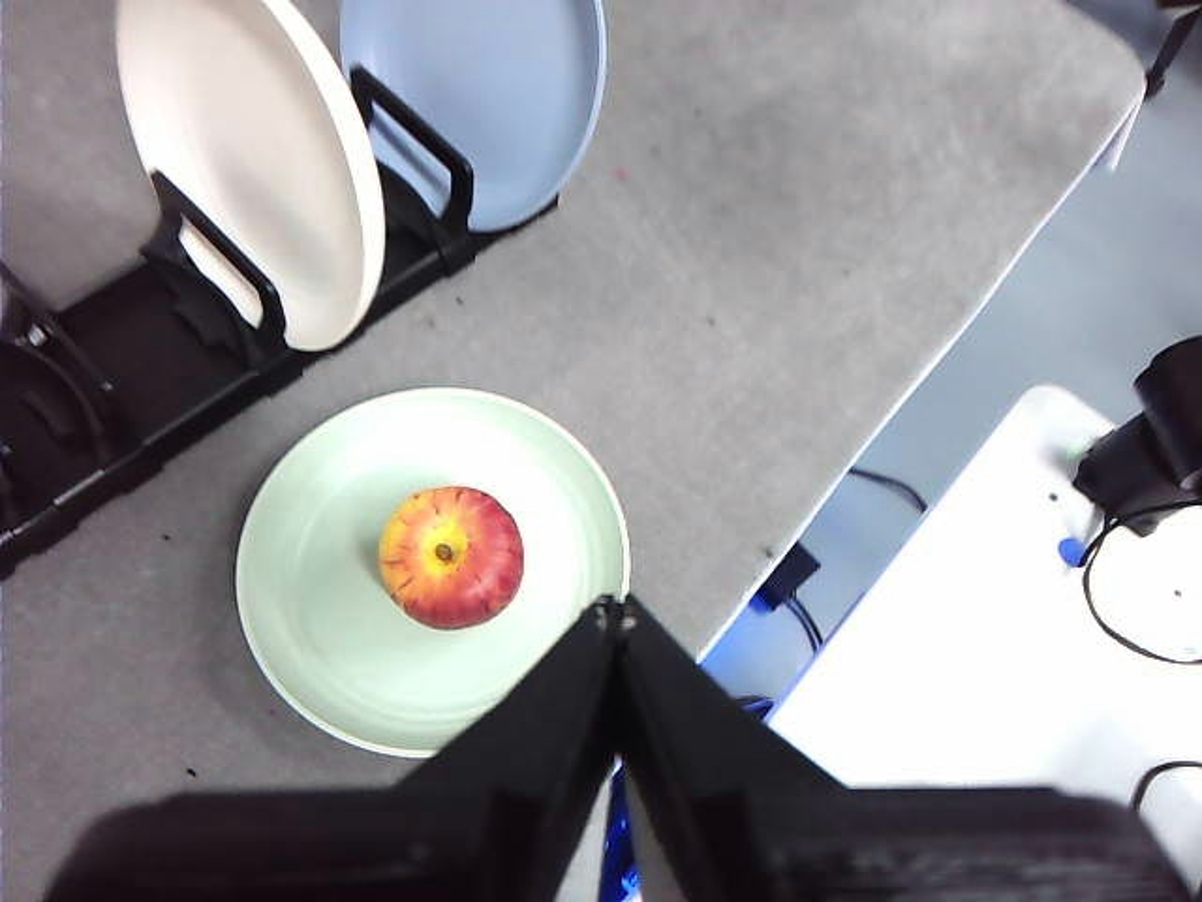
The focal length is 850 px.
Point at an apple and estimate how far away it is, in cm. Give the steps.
Position in the image: (453, 553)
Edges: (378, 558), (523, 558)
Size in pixels = 523 - 378 = 145 px
Physical size ≈ 6.9 cm
Distance = focal length × physical size / size in pixels = 850 × 6.9 / 145 = 40.4 cm
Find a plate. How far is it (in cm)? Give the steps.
Position in the image: (389, 684)
Edges: (270, 679), (565, 431)
Size in pixels = √((565 - 270)² + (679 - 431)²) = 385 px
Physical size ≈ 19.9 cm
Distance = focal length × physical size / size in pixels = 850 × 19.9 / 385 = 43.9 cm
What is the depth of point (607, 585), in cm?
47.3
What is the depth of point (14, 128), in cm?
55.4
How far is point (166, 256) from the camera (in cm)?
49.6
